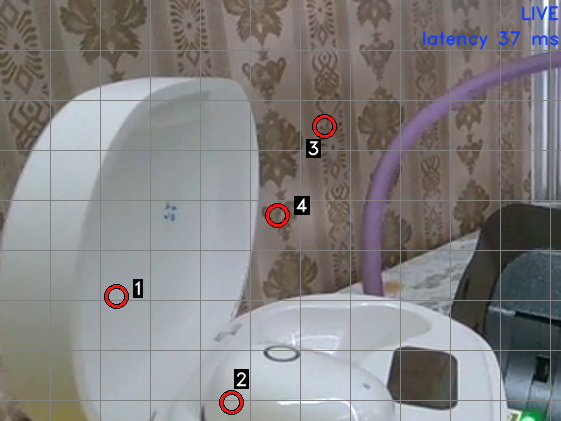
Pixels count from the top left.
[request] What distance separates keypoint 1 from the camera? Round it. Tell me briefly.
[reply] 8 cm from the camera.
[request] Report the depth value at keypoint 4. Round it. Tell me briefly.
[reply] 67 cm or so.
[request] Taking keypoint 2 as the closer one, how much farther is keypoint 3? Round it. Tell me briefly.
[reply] Looks like 61 cm.
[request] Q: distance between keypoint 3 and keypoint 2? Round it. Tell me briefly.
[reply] I get 62 cm.
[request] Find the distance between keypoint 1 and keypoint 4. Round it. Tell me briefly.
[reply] Best guess: 59 cm.
